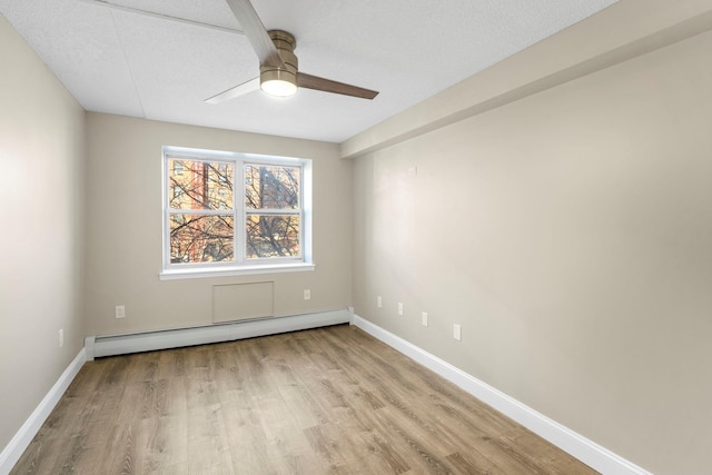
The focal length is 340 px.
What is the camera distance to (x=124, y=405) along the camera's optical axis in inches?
96.0

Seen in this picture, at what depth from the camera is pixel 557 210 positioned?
207 cm

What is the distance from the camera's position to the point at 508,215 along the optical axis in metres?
2.38

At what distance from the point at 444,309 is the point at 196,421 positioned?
6.71ft

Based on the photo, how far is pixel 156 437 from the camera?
208 centimetres

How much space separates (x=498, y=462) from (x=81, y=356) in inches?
137

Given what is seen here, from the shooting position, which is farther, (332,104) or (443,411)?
(332,104)

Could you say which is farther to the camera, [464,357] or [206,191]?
[206,191]

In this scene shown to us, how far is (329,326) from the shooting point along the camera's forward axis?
4.33 m

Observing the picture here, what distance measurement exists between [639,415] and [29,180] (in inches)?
142

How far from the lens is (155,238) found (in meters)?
3.49

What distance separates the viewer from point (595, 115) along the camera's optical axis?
73.5 inches

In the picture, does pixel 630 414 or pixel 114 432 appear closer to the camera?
pixel 630 414

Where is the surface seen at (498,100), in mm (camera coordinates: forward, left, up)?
(2307, -971, 929)

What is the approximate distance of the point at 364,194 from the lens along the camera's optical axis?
420 centimetres

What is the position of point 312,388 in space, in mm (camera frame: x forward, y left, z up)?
(2719, 352, -1211)

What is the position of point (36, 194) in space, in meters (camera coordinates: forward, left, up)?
(2.15, 2.02, 0.27)

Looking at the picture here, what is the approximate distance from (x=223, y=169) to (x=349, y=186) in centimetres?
156

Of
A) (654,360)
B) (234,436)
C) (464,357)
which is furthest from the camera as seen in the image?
(464,357)

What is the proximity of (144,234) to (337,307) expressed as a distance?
235 cm

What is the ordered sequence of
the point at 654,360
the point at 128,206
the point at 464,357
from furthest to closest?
1. the point at 128,206
2. the point at 464,357
3. the point at 654,360

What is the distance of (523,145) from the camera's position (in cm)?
227

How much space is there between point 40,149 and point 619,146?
3.44m
